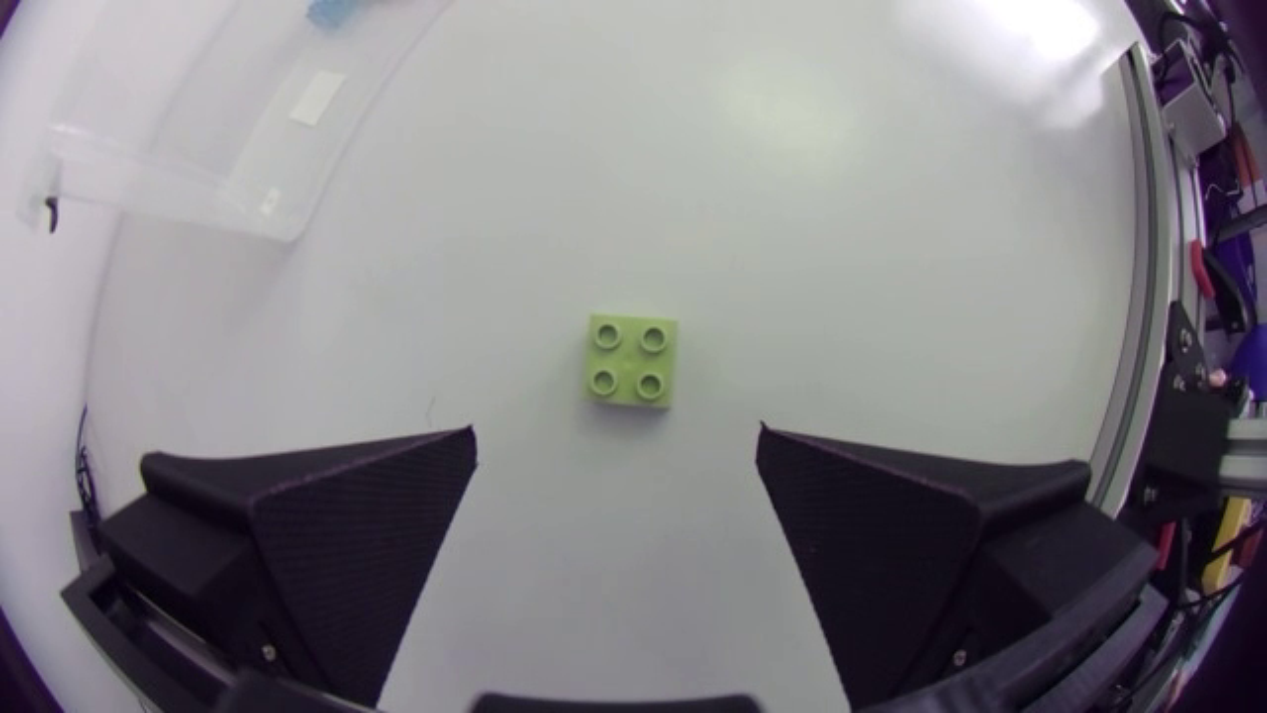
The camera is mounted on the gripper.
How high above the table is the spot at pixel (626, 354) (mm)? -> 19 millimeters.
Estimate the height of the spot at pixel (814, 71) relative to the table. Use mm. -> 0 millimeters.
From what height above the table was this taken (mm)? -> 175 millimeters.
